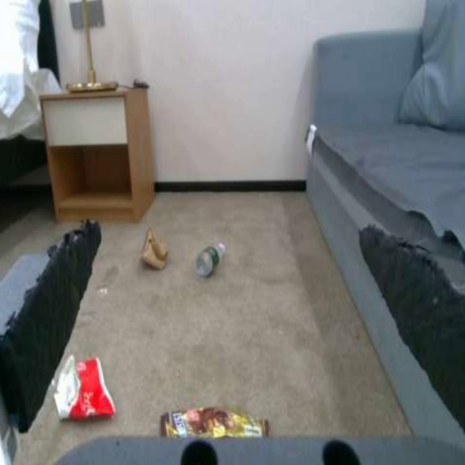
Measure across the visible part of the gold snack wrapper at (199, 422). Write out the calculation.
Real size ≈ 20.8 cm
Edge pixels: (161, 422), (268, 422)
Size in the image = 268 - 161 = 107 px
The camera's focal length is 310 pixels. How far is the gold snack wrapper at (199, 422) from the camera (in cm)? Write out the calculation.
Distance from the camera = focal length × real size / size in the image = 310 × 20.8 / 107 = 60.3 cm
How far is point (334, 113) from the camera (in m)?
1.443
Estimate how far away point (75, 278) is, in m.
0.097
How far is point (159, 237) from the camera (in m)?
1.320
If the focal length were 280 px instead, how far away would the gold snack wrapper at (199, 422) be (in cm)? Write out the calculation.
Distance from the camera = focal length × real size / size in the image = 280 × 20.8 / 107 = 54.4 cm
